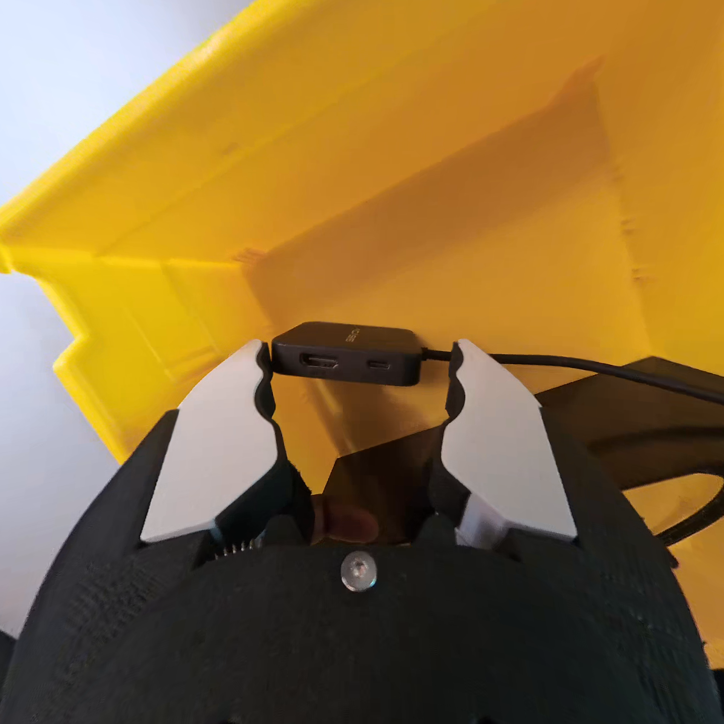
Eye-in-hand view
Q1. Point (358, 51) or point (538, 63), farther from camera? Answer in a sentence.
A1. It would be point (538, 63).

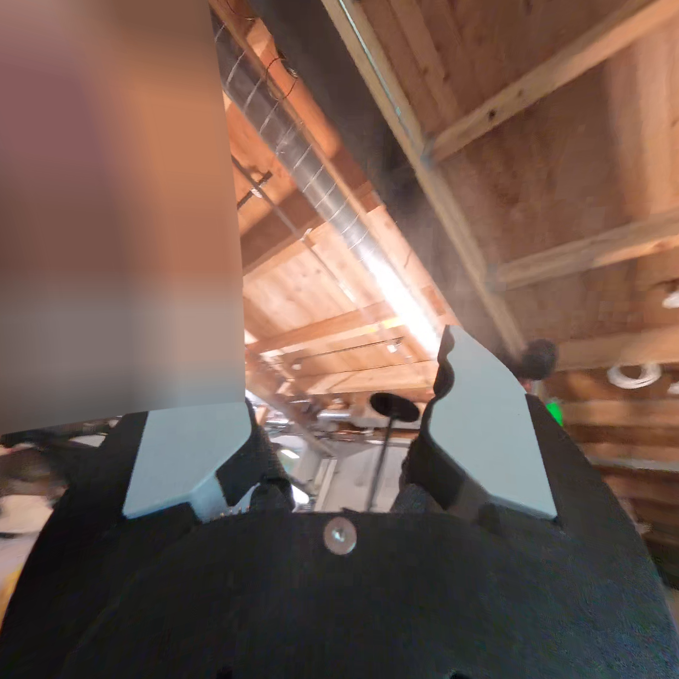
Q2. Point (219, 498) or point (423, 33), farther from camera? Answer in a sentence.
A2. It would be point (423, 33).

